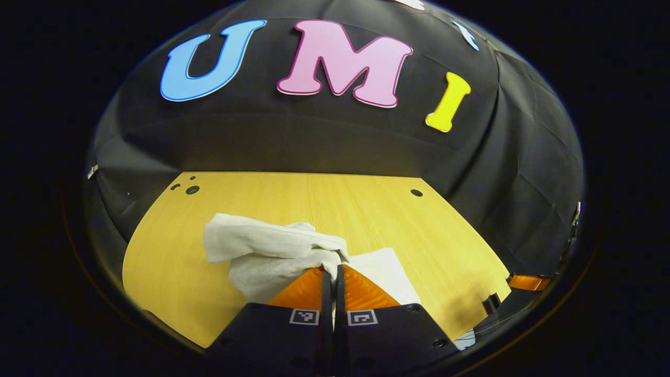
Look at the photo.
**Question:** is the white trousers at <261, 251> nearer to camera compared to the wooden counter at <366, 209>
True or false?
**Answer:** true

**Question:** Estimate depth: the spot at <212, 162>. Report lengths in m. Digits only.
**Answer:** 0.475

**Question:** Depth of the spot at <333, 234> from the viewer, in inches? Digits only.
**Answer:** 15.0

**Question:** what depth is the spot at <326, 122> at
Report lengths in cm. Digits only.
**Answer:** 45.6

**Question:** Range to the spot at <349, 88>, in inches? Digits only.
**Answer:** 14.7

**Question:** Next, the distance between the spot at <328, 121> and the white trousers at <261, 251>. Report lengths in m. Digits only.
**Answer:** 0.443

